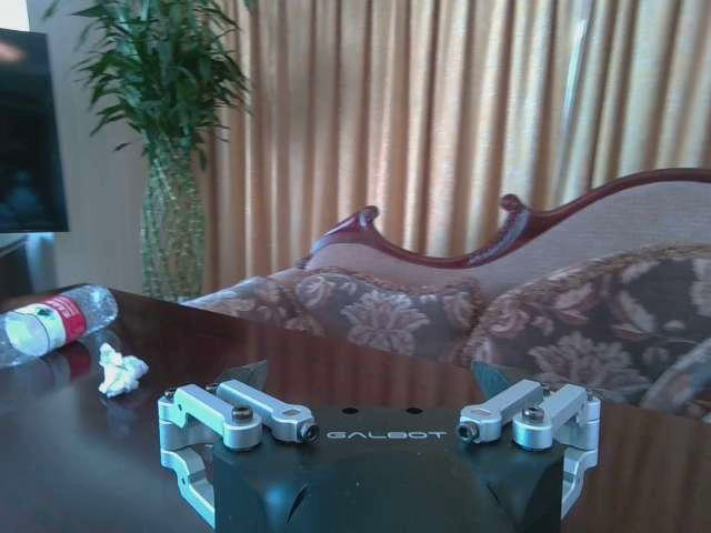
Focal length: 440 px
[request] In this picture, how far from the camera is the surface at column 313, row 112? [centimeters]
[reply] 243.9 cm or so.
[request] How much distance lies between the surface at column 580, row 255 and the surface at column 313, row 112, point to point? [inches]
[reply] Best guess: 64.2 in.
